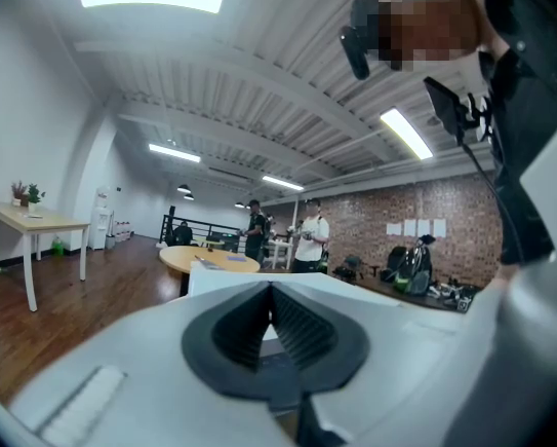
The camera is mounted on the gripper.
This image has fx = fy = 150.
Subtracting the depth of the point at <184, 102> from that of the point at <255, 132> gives 3 feet.
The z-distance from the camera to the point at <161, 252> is 4 feet.
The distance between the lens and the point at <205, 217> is 15 feet.
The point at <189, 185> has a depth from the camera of 14 feet.
